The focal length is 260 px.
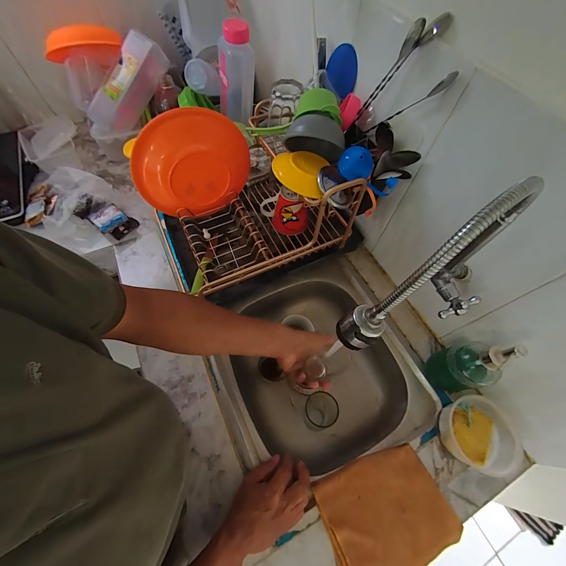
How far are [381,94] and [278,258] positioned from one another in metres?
0.341

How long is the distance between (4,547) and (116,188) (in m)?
0.773

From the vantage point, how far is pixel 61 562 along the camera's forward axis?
156 millimetres

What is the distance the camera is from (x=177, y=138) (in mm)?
458

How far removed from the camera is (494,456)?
0.444 meters

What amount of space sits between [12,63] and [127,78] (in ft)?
0.989

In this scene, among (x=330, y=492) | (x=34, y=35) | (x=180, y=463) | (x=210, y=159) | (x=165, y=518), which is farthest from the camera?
(x=34, y=35)

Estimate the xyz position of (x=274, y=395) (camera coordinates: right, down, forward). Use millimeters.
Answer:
(-20, 264, 618)

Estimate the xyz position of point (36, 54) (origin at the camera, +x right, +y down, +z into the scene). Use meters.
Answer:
(-0.643, -0.595, 0.684)

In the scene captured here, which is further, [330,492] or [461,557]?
[461,557]

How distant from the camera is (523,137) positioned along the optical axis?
36.2 centimetres

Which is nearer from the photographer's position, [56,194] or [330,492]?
[330,492]

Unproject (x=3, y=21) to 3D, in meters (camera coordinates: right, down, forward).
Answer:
(-0.650, -0.608, 0.610)

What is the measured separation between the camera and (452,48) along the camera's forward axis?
0.339m

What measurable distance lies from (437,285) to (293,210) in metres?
0.315

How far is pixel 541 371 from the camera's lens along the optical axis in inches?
15.04

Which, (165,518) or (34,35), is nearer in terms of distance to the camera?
(165,518)

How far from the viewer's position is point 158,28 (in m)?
0.718

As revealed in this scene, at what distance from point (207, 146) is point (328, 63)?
0.300 m

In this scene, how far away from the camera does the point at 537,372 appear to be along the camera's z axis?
1.277ft

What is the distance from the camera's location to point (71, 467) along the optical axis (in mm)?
179

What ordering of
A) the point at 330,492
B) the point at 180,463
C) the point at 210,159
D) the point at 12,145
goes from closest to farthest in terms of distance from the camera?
1. the point at 180,463
2. the point at 330,492
3. the point at 210,159
4. the point at 12,145

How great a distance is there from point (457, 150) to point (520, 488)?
618 millimetres
